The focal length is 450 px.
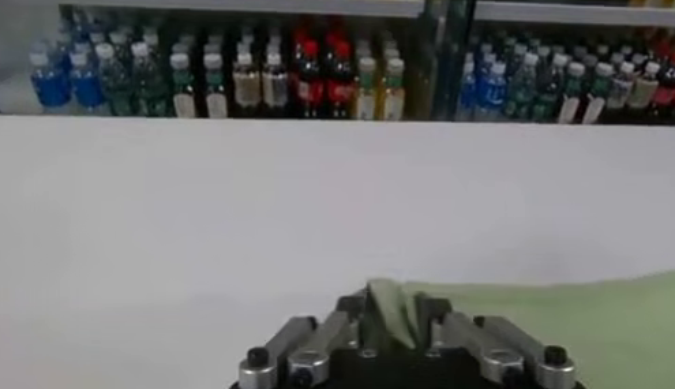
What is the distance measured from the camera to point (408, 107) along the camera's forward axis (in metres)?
1.164

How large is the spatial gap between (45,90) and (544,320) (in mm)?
1159

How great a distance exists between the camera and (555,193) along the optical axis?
0.323m

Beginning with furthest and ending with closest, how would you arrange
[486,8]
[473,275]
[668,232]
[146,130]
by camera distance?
[486,8] → [146,130] → [668,232] → [473,275]

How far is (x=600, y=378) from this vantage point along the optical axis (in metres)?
0.208

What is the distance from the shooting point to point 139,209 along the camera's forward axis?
0.286m

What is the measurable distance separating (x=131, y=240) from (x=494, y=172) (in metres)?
0.254

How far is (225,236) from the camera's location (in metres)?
0.272

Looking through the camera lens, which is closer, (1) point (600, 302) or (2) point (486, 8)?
(1) point (600, 302)

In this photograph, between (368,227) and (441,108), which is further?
(441,108)

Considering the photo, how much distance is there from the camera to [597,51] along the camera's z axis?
122.8 cm

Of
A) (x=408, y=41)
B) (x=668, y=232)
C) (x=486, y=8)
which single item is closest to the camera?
(x=668, y=232)

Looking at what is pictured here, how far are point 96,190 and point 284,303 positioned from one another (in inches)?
6.11

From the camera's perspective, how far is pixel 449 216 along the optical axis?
0.296m

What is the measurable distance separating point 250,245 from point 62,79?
3.294 feet

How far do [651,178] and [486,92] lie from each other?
837mm

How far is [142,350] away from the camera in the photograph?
21.1 centimetres

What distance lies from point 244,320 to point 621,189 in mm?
291

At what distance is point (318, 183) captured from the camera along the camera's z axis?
0.317 meters

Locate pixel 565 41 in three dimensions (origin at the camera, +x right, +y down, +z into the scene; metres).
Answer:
(0.671, -0.449, 1.284)

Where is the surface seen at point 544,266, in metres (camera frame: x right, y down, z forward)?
(0.126, 0.044, 0.265)

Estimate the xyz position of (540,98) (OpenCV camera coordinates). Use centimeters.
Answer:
(53.8, -25.2, 115.8)

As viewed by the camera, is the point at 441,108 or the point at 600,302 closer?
the point at 600,302
